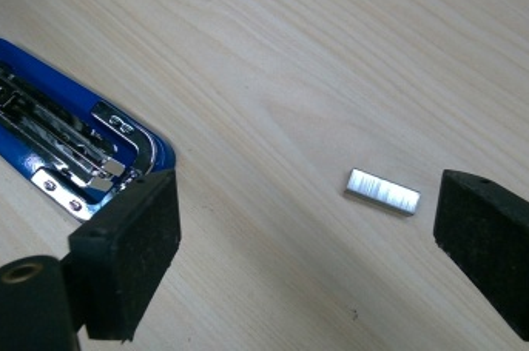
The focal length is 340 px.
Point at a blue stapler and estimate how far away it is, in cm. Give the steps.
Position in the image: (76, 145)
Opposite edges: (14, 167), (75, 81)
Size in pixels = √((75 - 14)² + (167 - 81)²) = 105 px
Actual size ≈ 5.4 cm
Distance = focal length × actual size / size in pixels = 340 × 5.4 / 105 = 17.5 cm
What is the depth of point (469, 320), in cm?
16.0
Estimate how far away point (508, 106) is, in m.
0.19
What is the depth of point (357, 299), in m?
0.16
